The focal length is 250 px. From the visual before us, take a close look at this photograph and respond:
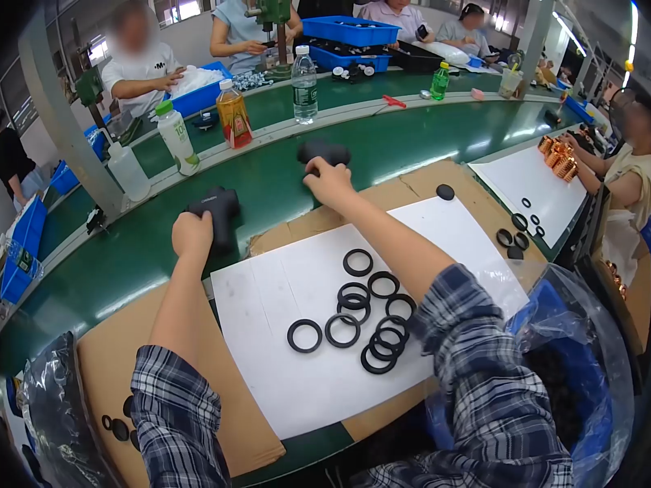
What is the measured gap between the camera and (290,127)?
63.4 cm

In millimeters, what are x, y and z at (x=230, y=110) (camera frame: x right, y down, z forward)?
(-225, -311, 492)

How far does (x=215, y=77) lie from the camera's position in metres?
0.751

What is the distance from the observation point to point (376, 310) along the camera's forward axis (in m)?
0.357

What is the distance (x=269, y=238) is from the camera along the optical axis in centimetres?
44.0

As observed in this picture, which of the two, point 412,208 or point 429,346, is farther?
point 412,208

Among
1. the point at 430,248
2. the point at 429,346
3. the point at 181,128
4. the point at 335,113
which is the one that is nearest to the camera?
the point at 429,346

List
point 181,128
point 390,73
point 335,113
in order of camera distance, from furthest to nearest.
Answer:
point 390,73 → point 335,113 → point 181,128

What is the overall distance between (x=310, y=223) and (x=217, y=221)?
0.171m

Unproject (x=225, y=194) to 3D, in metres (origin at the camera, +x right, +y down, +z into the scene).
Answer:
(-0.196, -0.097, 0.452)

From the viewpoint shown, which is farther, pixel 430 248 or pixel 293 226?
pixel 293 226

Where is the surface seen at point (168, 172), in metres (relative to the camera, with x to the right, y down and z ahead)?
(-0.405, -0.184, 0.531)

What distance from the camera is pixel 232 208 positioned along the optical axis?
1.480 ft

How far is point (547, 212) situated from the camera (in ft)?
1.562

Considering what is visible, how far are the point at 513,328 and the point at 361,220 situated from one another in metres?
0.333

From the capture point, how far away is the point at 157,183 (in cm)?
52.9

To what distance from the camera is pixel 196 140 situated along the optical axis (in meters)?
0.675

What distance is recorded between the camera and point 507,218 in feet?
1.519

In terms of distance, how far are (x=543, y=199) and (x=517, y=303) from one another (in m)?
0.394

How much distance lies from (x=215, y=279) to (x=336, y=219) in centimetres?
24.4

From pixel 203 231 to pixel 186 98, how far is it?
2.130 feet

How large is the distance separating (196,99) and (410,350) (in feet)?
3.218

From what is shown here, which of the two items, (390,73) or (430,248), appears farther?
(390,73)
